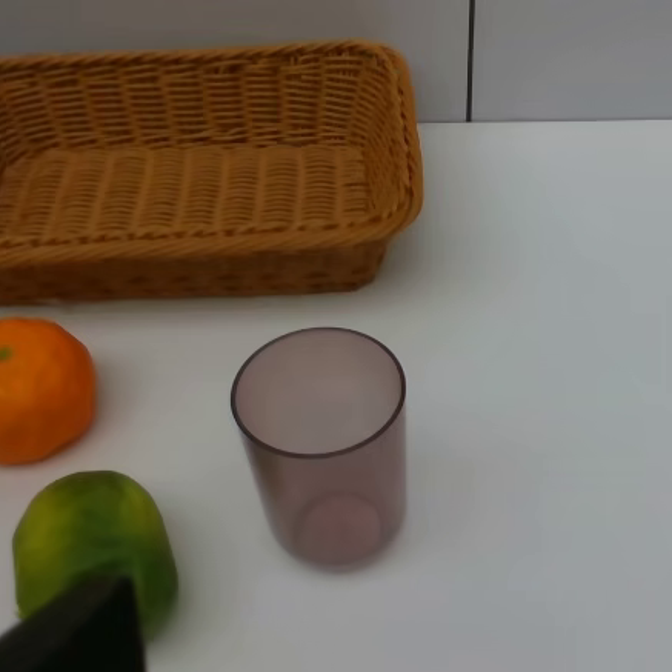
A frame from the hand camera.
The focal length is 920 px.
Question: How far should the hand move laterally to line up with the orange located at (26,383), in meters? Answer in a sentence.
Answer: Relative to the jaws, the side-to-side position of the orange located at (26,383) is 0.197 meters left.

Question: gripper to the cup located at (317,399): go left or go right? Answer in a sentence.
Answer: To bring the tool in line with the cup located at (317,399), nudge it left.

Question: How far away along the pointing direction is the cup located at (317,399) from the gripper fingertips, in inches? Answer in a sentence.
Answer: Ignoring sideways offset, the cup located at (317,399) is ahead of the fingertips along the gripper's axis by 10.8 inches.

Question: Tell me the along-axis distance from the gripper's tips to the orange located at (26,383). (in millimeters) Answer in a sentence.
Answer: Along the tool axis, the orange located at (26,383) sits beyond the tool tip by 300 millimeters.

